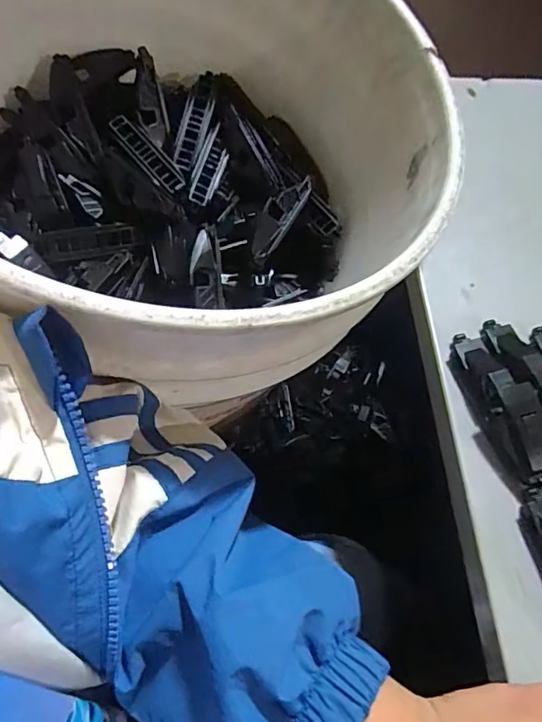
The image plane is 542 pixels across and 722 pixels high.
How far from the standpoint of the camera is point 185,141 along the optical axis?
36.7cm

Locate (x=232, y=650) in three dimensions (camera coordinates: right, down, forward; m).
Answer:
(-0.014, 0.100, 0.170)

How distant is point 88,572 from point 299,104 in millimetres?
361

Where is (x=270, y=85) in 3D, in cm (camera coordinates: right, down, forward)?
(-0.2, -21.2, 39.5)

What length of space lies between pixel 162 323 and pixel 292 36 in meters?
0.292

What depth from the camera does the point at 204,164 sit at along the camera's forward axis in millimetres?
371

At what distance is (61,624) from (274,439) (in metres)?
0.481

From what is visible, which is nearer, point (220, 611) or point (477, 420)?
point (220, 611)

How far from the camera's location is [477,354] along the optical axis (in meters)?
0.262

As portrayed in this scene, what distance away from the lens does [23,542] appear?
6.02 inches

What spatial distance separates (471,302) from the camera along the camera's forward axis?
0.289 meters

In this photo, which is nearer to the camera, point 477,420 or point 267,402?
point 477,420

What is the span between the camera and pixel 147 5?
352 millimetres

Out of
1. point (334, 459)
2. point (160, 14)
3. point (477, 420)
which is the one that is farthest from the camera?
point (334, 459)

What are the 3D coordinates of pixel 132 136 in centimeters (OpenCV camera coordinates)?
(-10.1, -16.1, 36.2)

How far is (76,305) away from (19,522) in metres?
0.071

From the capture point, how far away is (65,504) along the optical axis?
0.169 metres

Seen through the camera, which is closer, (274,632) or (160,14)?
(274,632)

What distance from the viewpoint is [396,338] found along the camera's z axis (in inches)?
27.59

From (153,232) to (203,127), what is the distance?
9.1cm

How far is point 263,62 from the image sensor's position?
384 mm

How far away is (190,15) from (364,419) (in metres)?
0.460

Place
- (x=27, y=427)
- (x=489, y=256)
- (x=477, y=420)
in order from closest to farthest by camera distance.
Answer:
(x=27, y=427), (x=477, y=420), (x=489, y=256)
